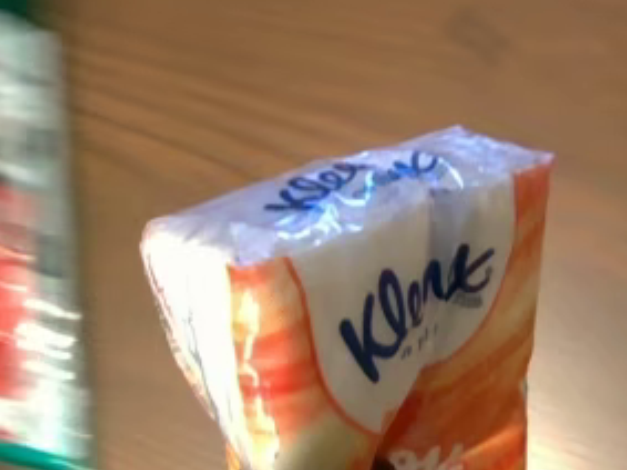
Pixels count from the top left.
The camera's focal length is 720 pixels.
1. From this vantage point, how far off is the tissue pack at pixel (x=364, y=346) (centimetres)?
7.5cm, roughly.
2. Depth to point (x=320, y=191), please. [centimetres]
Roughly 8.3cm.
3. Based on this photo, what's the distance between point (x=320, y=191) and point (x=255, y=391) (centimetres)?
roughly 2.5cm
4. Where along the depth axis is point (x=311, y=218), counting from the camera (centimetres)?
7.5cm.
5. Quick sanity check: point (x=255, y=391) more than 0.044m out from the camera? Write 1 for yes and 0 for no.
1
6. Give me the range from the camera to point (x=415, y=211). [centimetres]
Its depth is about 7.9cm.
